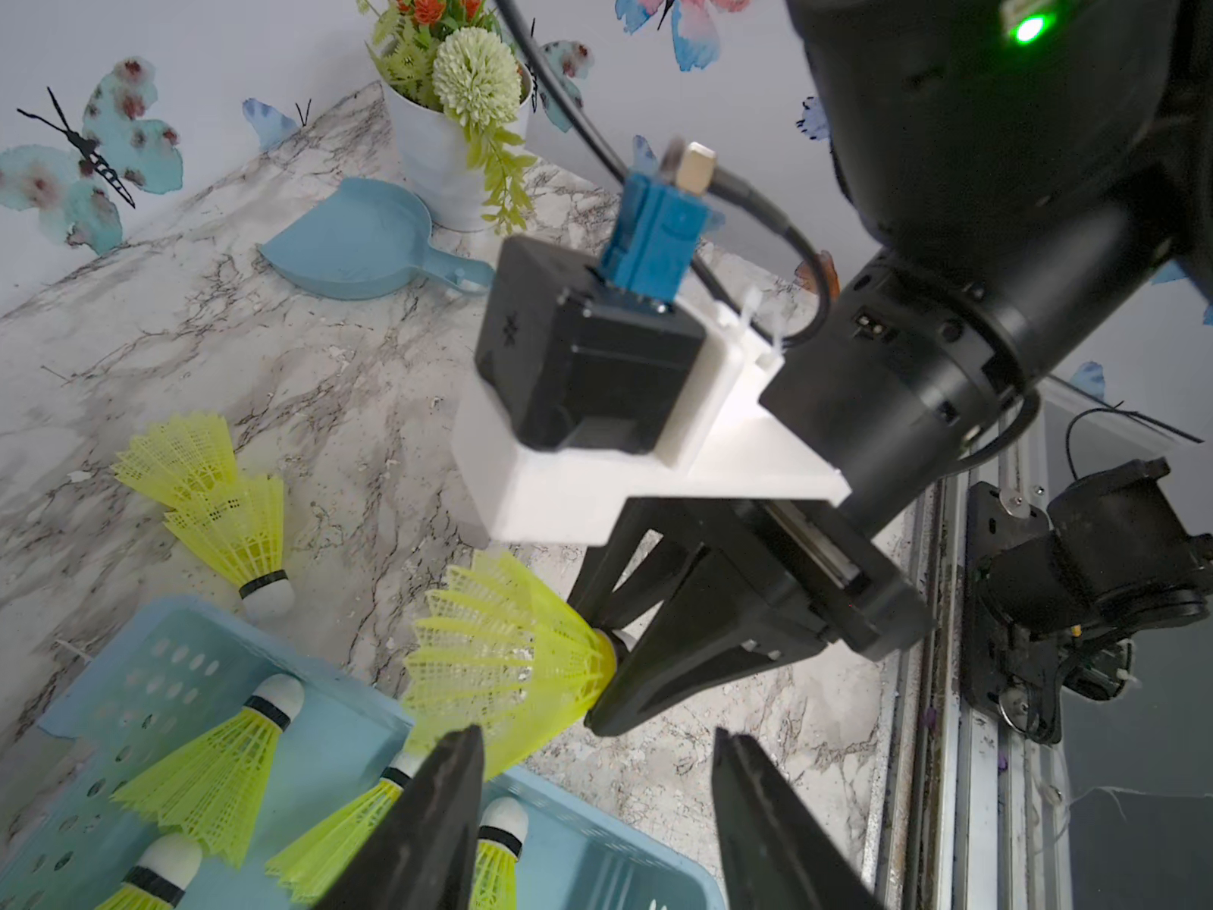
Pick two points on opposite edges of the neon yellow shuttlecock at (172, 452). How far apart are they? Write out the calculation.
True size ≈ 4.7 cm
Edges: (159, 423), (193, 498)
Size in pixels = √((193 - 159)² + (498 - 423)²) = 82 px
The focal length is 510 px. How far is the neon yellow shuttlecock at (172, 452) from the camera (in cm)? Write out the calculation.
Depth = focal length · true size / size in pixels = 510 · 4.7 / 82 = 29.2 cm
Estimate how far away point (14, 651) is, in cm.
28.8
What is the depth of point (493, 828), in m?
0.269
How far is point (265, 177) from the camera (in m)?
0.499
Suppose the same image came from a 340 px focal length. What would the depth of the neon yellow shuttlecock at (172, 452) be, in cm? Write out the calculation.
Depth = focal length · true size / size in pixels = 340 · 4.7 / 82 = 19.5 cm
